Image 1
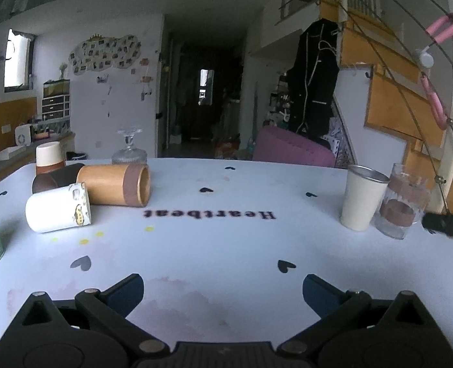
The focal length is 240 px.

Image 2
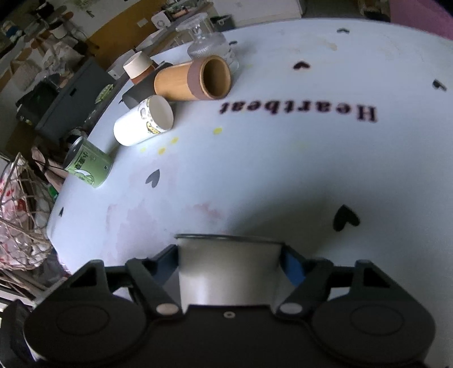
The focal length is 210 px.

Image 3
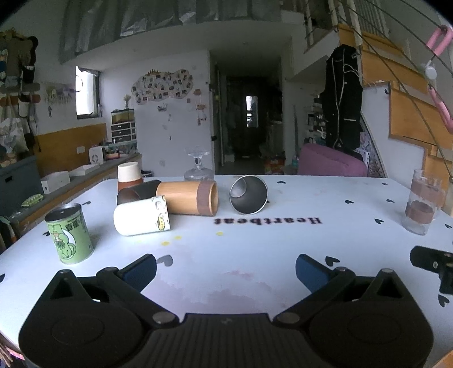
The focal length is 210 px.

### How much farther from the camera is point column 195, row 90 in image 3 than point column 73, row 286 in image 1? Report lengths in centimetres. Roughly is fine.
232

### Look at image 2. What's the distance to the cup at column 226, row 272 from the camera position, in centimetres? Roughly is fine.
11

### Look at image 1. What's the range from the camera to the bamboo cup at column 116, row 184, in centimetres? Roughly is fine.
35

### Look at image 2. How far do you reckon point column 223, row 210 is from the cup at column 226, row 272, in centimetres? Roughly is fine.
11

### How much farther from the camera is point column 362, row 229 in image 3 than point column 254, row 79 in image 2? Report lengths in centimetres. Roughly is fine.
6

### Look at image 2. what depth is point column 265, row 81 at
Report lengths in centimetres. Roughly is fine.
28

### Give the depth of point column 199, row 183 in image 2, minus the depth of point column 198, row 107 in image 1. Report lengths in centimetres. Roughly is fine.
-393

